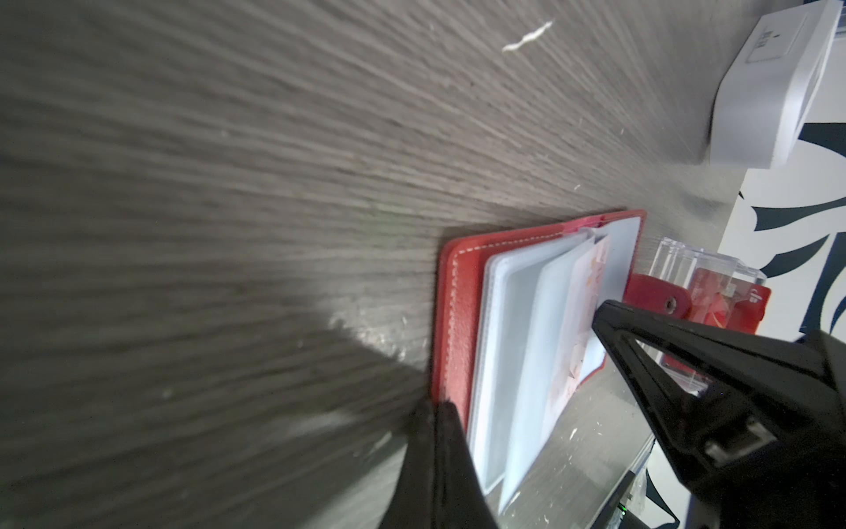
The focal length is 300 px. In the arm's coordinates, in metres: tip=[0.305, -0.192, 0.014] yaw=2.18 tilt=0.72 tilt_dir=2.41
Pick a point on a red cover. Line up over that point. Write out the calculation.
Red cover: at (465, 254)
Spot straight below the gripper: (426, 425)
Error right in the image: about 0.011 m
Error up in the image: about 0.054 m
Image right, in the arm's axes = (cos(yaw), sin(yaw)) = (cos(2.18), sin(2.18)) = (-0.572, 0.820)
Image up, in the arm's axes = (-sin(yaw), cos(yaw)) = (-0.820, -0.572)
Move = error right * image right + error up * image up = 0.011 * (-0.572, 0.820) + 0.054 * (-0.820, -0.572) = (-0.051, -0.022) m
Target = tip + move = (0.305, -0.192) + (-0.051, -0.022) = (0.254, -0.214) m
Distance to move = sqrt((-0.051)^2 + (-0.022)^2) = 0.056 m
Already lined up (within 0.02 m)? 0.056 >= 0.02, so no
